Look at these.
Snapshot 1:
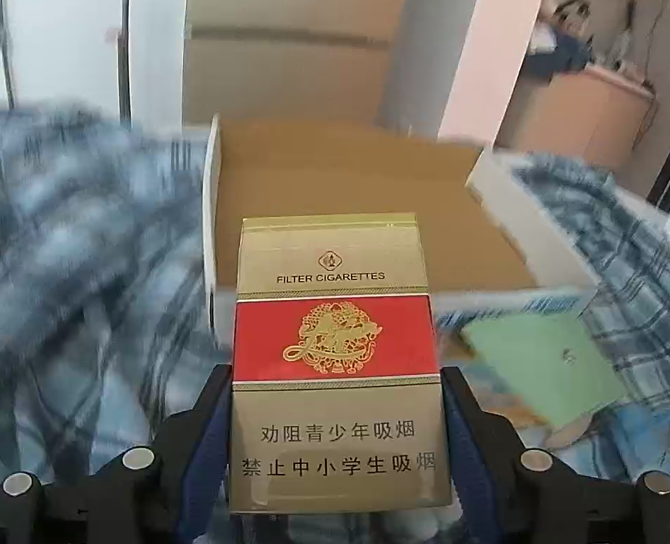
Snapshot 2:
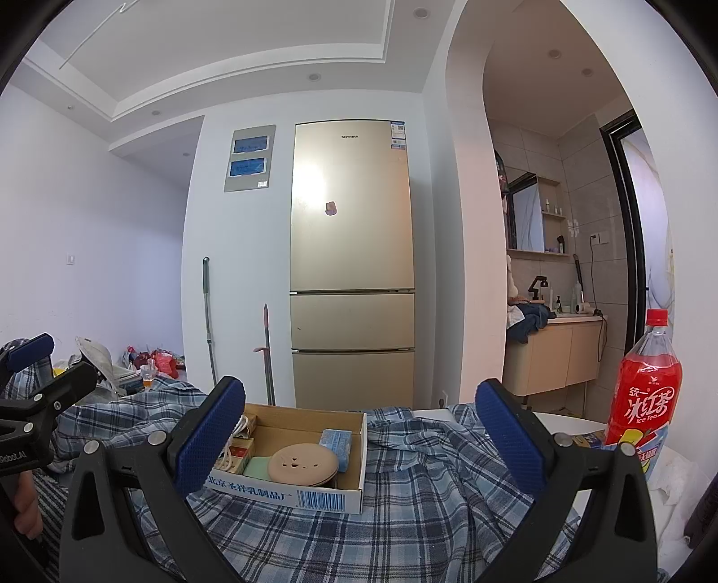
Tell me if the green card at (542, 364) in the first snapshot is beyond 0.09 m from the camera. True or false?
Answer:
True.
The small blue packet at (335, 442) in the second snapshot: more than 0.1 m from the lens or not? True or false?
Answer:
True.
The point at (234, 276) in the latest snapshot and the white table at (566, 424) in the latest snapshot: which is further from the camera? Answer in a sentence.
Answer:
Of the point at (234, 276) in the latest snapshot and the white table at (566, 424) in the latest snapshot, the one sitting further away is the point at (234, 276) in the latest snapshot.
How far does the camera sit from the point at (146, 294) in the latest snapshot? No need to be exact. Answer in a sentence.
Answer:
The camera is separated from the point at (146, 294) in the latest snapshot by 2.54 m.
